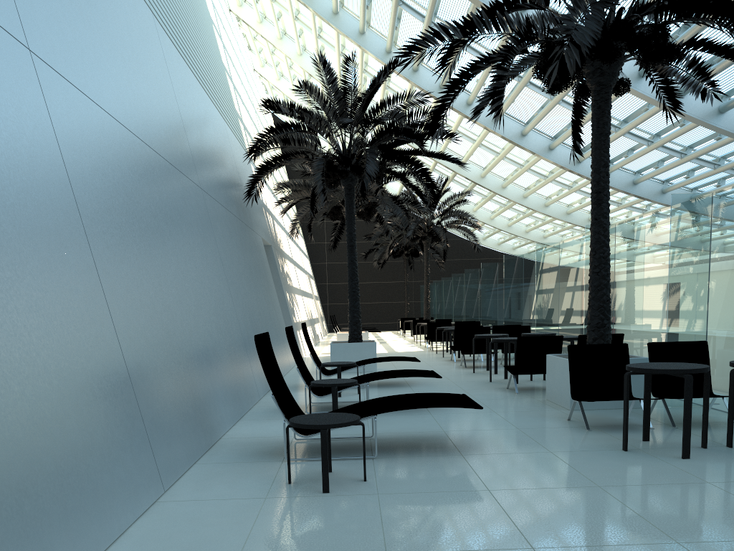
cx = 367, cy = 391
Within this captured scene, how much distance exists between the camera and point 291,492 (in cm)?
471

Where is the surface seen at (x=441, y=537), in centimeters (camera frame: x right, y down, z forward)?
(44, 86, 370)

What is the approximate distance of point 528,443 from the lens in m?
6.16

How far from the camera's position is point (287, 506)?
14.3 ft

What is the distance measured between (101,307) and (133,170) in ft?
7.53

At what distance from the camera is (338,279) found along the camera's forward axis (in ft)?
125

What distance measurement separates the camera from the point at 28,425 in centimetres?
316

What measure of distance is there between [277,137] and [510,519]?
10419mm

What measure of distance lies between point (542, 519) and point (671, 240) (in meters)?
5.31

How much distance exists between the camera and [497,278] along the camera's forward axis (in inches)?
747

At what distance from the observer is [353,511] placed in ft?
13.8

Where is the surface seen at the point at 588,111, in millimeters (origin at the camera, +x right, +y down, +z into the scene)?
(5797, -7319, 16331)

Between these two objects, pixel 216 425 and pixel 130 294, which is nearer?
pixel 130 294

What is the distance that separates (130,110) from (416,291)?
32.4 meters

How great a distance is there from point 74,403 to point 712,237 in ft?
24.4

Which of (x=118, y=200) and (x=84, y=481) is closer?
(x=84, y=481)

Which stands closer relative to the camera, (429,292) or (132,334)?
(132,334)

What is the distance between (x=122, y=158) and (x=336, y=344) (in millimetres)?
7872

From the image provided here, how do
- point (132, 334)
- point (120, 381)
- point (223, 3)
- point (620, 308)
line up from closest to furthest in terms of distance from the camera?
point (120, 381)
point (132, 334)
point (620, 308)
point (223, 3)

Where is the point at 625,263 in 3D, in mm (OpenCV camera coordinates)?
(4197, -2081, 10151)

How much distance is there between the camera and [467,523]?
3927 mm

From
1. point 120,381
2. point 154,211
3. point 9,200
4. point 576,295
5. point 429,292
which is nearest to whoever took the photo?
point 9,200

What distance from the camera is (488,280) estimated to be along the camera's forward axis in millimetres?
18975
